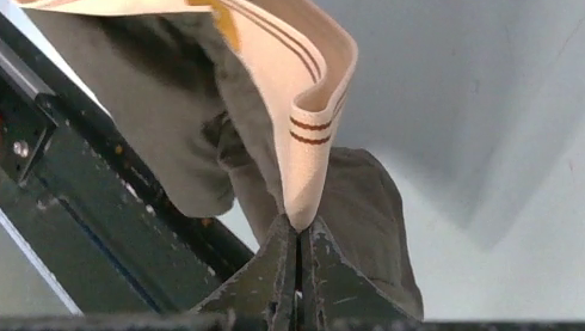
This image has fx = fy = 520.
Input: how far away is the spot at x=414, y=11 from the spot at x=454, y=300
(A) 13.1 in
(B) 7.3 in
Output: B
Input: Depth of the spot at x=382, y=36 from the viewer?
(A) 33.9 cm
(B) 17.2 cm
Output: A
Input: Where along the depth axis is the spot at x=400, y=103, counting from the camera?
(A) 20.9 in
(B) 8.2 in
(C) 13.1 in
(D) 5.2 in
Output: C
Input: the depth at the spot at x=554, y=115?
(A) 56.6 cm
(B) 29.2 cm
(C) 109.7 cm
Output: B
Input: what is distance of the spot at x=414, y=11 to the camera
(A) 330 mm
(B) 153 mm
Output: A
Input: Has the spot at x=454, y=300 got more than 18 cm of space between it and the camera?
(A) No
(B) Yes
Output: B
